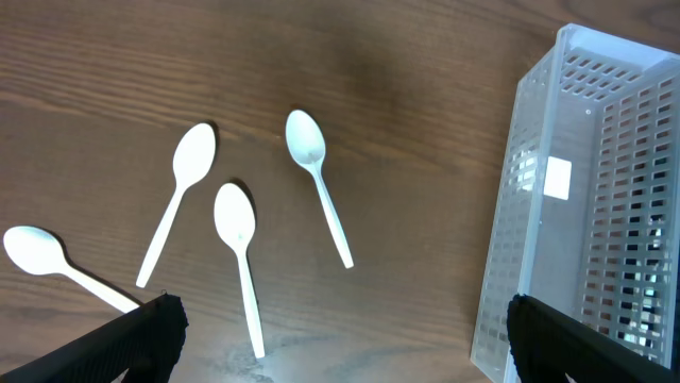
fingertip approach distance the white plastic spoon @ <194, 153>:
25.7 centimeters
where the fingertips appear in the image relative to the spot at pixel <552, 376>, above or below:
Above
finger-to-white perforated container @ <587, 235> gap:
38.9 centimeters
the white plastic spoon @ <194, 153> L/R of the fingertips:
Left
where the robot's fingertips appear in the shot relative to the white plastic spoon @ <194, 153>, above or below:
Below
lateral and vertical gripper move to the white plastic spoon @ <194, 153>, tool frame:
14.9 centimeters left / 4.5 centimeters down
